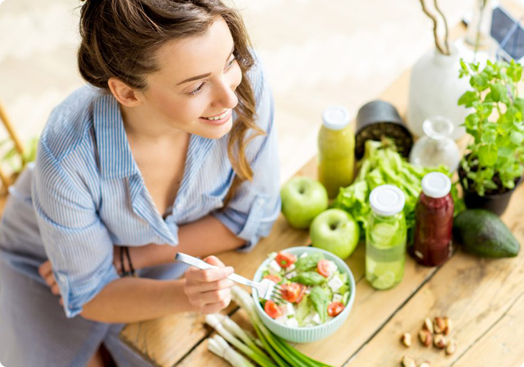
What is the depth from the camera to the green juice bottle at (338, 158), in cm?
167.9
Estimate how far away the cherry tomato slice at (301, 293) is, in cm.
142.7
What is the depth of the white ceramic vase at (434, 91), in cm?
172.0
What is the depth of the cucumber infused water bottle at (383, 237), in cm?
143.7
